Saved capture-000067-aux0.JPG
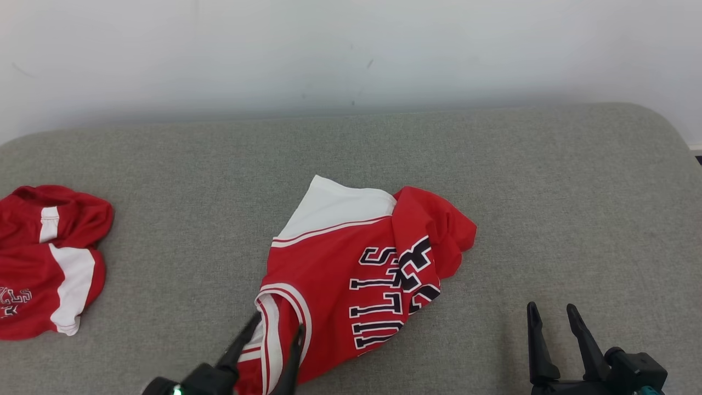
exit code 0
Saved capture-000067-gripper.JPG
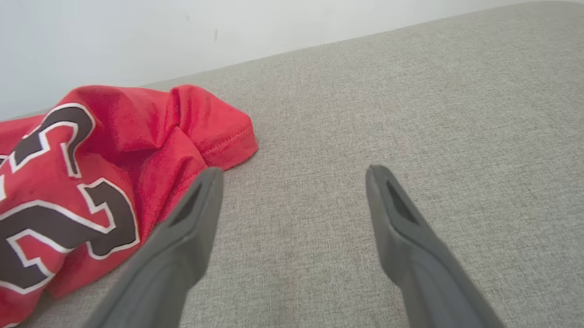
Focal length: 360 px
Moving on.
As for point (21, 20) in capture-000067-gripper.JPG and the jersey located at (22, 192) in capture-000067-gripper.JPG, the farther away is point (21, 20) in capture-000067-gripper.JPG.
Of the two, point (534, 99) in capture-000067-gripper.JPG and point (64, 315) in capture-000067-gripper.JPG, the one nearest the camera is point (64, 315) in capture-000067-gripper.JPG.
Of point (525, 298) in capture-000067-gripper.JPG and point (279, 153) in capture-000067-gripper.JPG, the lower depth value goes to point (525, 298) in capture-000067-gripper.JPG.
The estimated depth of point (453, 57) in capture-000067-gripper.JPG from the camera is 304 mm.
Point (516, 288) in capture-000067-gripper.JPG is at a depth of 143 mm.
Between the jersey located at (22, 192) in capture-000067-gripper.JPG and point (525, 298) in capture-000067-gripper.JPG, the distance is 224 mm.
